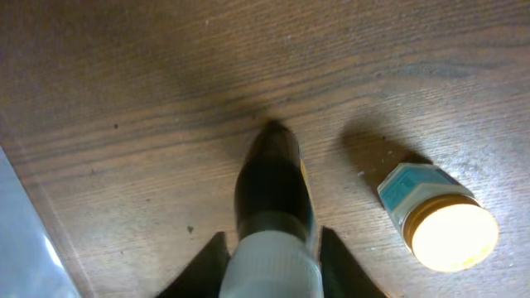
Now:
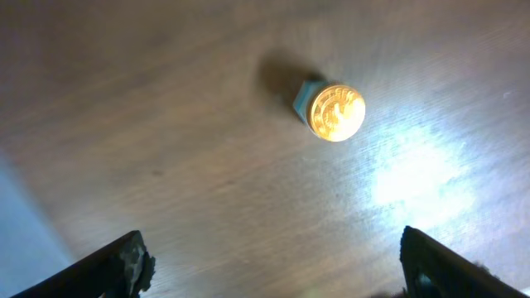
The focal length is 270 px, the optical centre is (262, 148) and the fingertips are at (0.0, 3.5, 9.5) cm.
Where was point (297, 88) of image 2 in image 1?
[389, 169]
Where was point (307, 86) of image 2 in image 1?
[405, 171]
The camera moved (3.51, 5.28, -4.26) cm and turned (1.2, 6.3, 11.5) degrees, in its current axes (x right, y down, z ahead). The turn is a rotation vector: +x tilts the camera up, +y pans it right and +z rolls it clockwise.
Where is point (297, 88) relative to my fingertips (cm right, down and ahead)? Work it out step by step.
Match in image 1: (389, 169)
Lens distortion: small
Without the rotation = (389, 169) rotated by (-1.2, -6.3, -11.5) degrees = (357, 152)
Parallax in y = 152 − 88 = 64 px
Pixels from centre = 152 − 148 = 4 px
Depth = (focal length × move down − pixels from centre × move ahead) / parallax = (270 × 5.28 − 4 × (-4.26)) / 64 = (1425.6 − (-17.04)) / 64 = 1442.64 / 64 = 22.5 cm
Right of the camera = (x − centre x) × depth / focal length = (297 − 262) × 22.5 / 270 = 2.9 cm
Down from the camera = (y − centre y) × depth / focal length = (88 − 148) × 22.5 / 270 = -5.0 cm
From the fingertips = (right, down, depth) − fingertips = (2.9, -5.0, 22.5) − (0.0, 3.5, 9.5) = (2.9, -8.5, 13.0) cm
Between the fingers? no
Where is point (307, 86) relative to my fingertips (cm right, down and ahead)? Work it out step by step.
Match in image 1: (405, 171)
Lens distortion: small
Without the rotation = (405, 171) rotated by (-1.2, -6.3, -11.5) degrees = (371, 151)
Parallax in y = 151 − 86 = 65 px
Pixels from centre = 151 − 148 = 3 px
Depth = (focal length × move down − pixels from centre × move ahead) / parallax = (270 × 5.28 − 3 × (-4.26)) / 65 = (1425.6 − (-12.78)) / 65 = 1438.38 / 65 = 22.1 cm
Right of the camera = (x − centre x) × depth / focal length = (307 − 262) × 22.1 / 270 = 3.7 cm
Down from the camera = (y − centre y) × depth / focal length = (86 − 148) × 22.1 / 270 = -5.1 cm
From the fingertips = (right, down, depth) − fingertips = (3.7, -5.1, 22.1) − (0.0, 3.5, 9.5) = (3.7, -8.6, 12.6) cm
Between the fingers? no
